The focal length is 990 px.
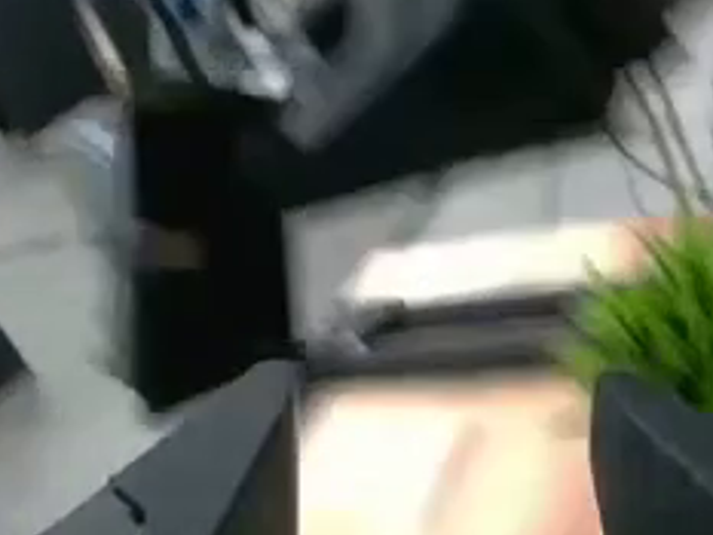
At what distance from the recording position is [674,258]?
41.8 cm

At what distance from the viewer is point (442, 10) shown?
0.213m

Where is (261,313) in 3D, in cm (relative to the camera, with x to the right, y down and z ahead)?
(-2.1, 1.0, 21.9)

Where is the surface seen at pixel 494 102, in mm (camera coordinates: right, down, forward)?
(31, -37, 218)

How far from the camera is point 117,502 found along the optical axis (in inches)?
2.87

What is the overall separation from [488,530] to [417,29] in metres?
0.389

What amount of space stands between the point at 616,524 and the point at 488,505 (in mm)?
480

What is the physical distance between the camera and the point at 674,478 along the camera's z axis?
0.083 m

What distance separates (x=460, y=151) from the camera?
0.220 meters

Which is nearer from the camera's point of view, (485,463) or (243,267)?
(243,267)

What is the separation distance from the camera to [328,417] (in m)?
0.707

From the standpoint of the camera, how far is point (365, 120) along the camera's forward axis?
0.214 metres

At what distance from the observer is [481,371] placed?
26.59 inches

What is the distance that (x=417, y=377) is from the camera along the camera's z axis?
2.300 feet

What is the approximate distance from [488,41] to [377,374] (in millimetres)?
530

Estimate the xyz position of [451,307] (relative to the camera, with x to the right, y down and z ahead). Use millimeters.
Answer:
(72, 29, 746)

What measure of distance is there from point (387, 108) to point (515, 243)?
600 millimetres

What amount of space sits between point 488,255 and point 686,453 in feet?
2.379

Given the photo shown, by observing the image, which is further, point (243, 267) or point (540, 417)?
point (540, 417)
